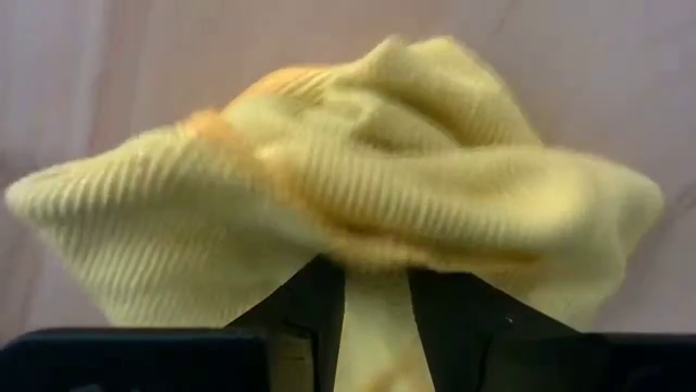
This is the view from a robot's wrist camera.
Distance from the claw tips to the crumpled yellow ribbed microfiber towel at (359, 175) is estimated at 36 millimeters.
